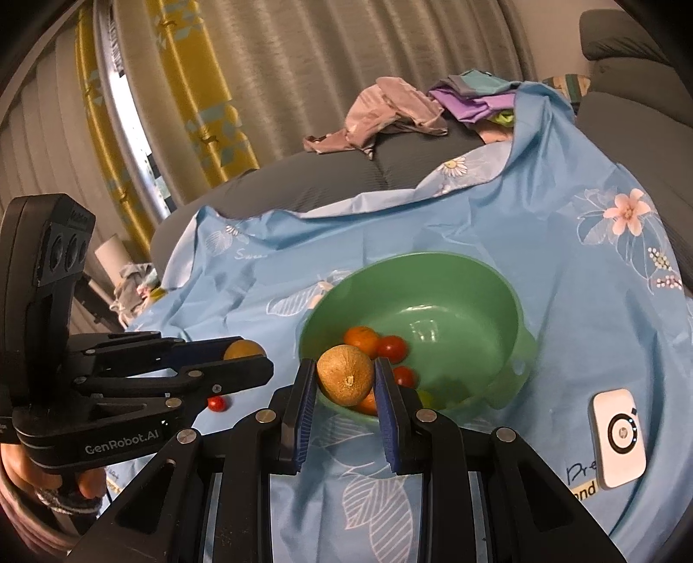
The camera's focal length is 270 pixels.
distance from camera to pixel (211, 289) (cm): 57
camera depth of pixel (361, 237) (cm): 53
estimated 3D distance, pixel (247, 490) to pixel (211, 289) (cm): 60
closest between pixel (247, 490) and pixel (323, 330): pixel (247, 490)
pixel (506, 339) z-depth (cm): 22
closest to lens, pixel (270, 392) or pixel (220, 198): pixel (270, 392)
true distance pixel (220, 198) to pixel (361, 237) (cm): 42
